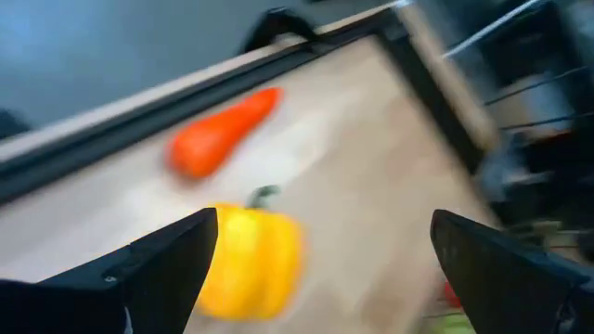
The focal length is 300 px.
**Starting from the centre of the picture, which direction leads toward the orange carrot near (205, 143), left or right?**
left

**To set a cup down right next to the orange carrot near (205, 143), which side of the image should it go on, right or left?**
left

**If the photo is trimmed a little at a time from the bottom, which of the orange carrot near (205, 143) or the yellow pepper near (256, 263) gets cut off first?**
the yellow pepper

